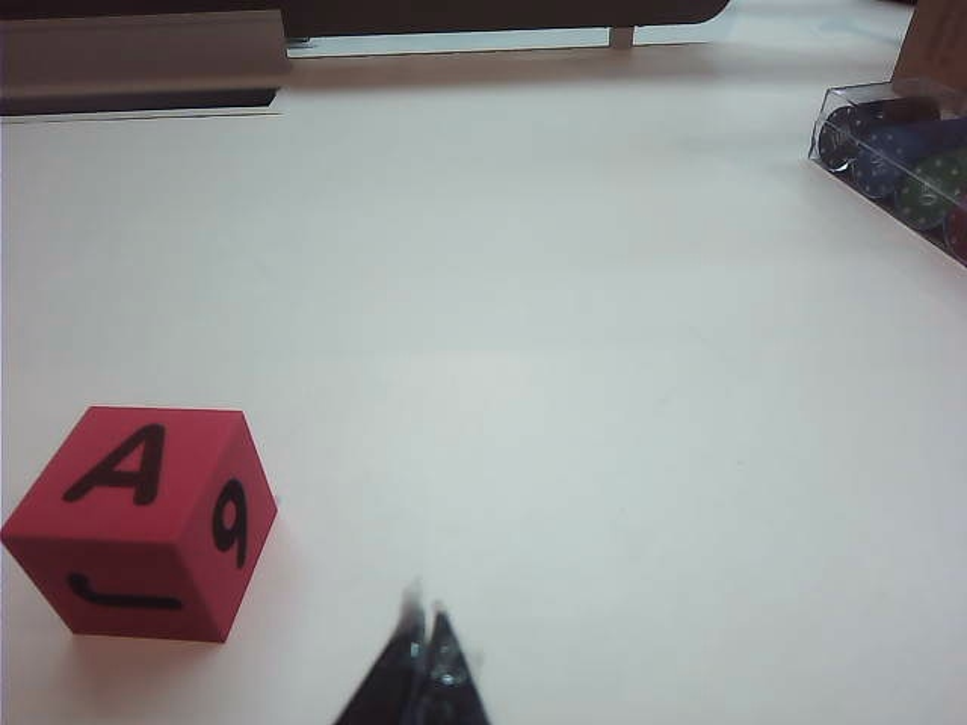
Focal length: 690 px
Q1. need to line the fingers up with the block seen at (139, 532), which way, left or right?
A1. It's left for the block seen at (139, 532).

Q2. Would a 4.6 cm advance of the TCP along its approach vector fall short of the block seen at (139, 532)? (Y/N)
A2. Y

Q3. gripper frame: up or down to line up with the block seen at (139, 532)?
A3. Go down.

